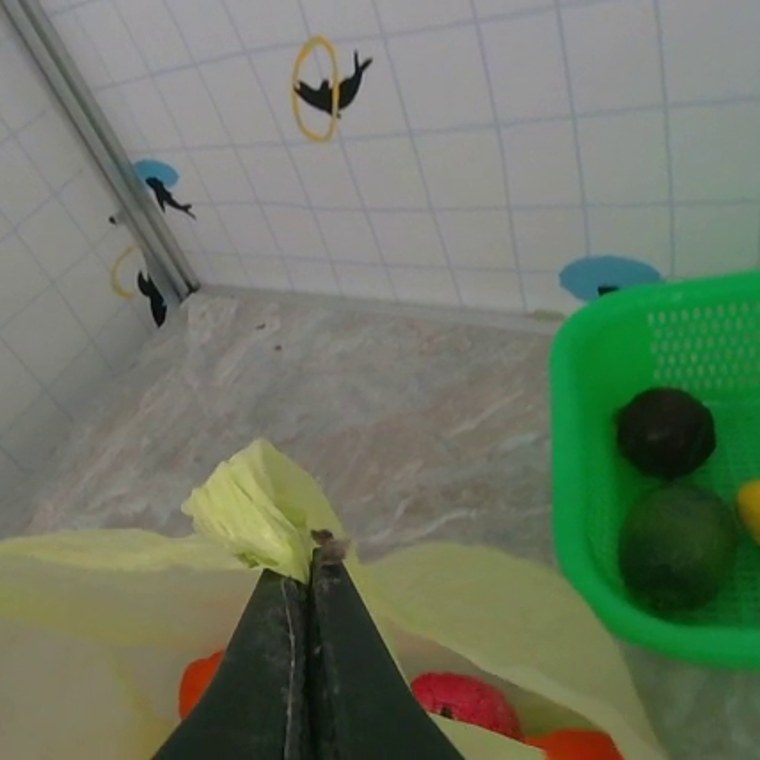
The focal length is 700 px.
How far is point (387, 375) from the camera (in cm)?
67.6
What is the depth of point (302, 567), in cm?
8.5
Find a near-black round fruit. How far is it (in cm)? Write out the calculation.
Position in the image: (665, 432)
Edges: (632, 465), (698, 400)
Size in pixels = √((698 − 632)² + (465 − 400)²) = 93 px
Real size ≈ 6.0 cm
Distance = focal length × real size / size in pixels = 700 × 6.0 / 93 = 45.2 cm
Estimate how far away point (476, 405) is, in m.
0.603
